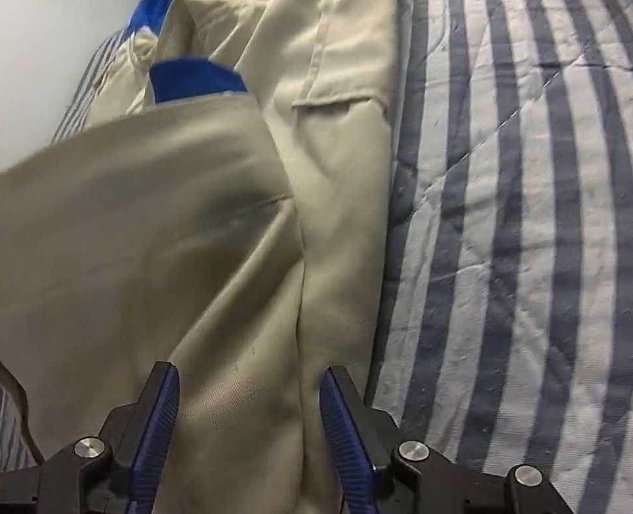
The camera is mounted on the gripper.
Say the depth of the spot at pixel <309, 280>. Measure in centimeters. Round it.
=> 15 cm
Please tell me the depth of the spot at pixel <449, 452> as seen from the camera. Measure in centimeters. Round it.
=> 11 cm
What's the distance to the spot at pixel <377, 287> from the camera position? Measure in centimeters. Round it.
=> 15 cm
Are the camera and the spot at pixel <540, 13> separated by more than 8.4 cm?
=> Yes
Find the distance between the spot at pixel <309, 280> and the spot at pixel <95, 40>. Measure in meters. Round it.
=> 0.66 m
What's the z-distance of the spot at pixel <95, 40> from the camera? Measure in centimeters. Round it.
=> 55 cm
